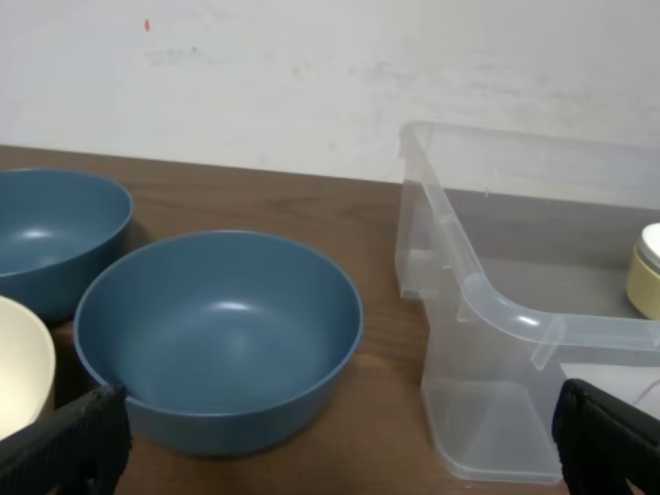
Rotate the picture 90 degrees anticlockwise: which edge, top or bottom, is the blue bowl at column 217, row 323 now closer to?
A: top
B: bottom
B: bottom
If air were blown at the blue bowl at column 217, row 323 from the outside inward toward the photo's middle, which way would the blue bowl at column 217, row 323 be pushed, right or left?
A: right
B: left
A: right
